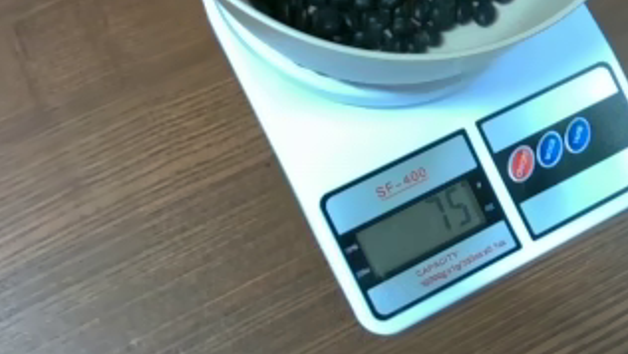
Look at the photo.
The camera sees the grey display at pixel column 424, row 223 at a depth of 25.9 cm.
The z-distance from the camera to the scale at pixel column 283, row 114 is 26.5 cm.
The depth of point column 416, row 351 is 26.6 cm.
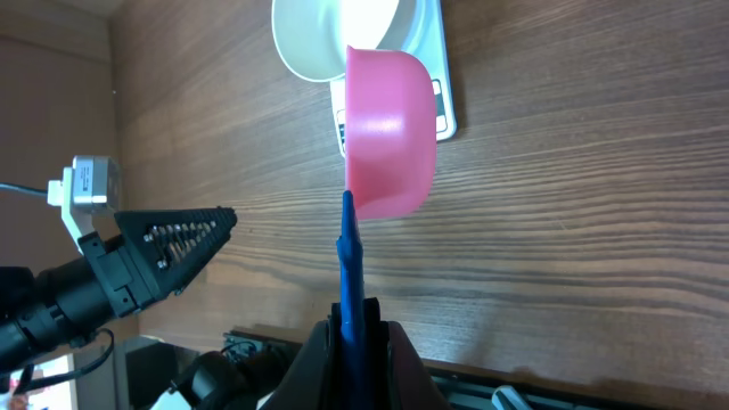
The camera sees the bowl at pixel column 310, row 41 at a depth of 42.8 cm.
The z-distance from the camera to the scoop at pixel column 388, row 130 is 12.9 cm.
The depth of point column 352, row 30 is 43.3 cm.
